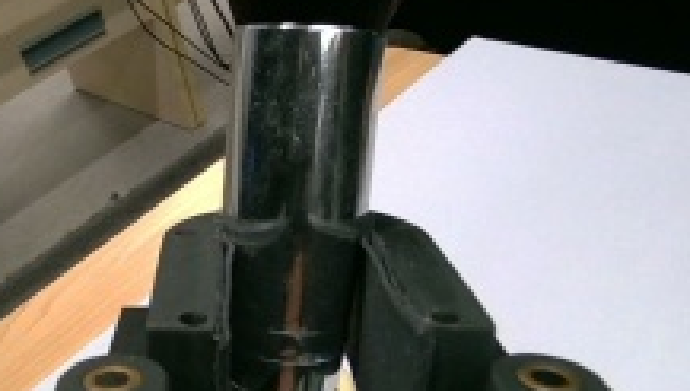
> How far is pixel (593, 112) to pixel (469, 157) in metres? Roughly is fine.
0.10m
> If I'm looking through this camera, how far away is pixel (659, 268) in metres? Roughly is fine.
0.40m
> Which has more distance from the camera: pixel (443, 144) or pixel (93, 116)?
pixel (93, 116)
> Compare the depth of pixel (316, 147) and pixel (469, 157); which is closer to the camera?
pixel (316, 147)
